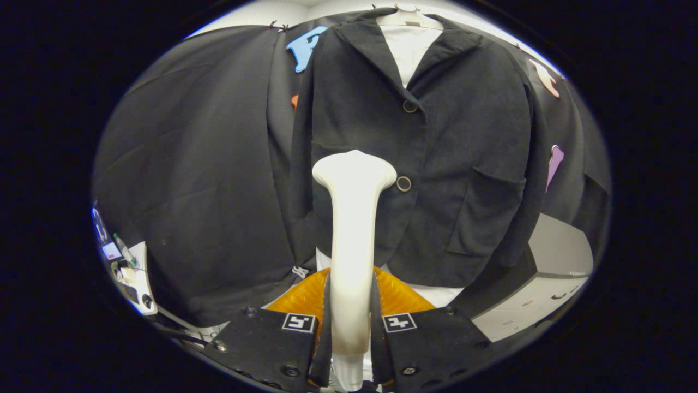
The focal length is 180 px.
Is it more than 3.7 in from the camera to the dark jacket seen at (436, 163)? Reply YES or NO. YES.
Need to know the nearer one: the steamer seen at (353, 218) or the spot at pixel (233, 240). The steamer seen at (353, 218).
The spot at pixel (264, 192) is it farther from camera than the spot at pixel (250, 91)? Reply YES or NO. YES.
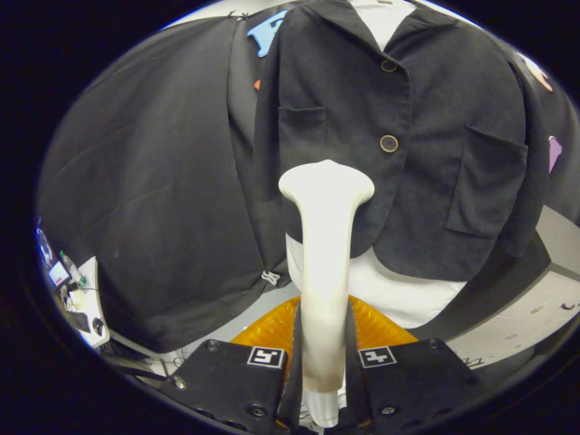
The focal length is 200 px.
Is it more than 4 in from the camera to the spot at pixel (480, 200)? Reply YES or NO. YES.
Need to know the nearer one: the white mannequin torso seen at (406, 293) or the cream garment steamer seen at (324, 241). The cream garment steamer.
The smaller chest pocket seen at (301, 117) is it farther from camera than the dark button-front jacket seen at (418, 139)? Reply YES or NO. YES.
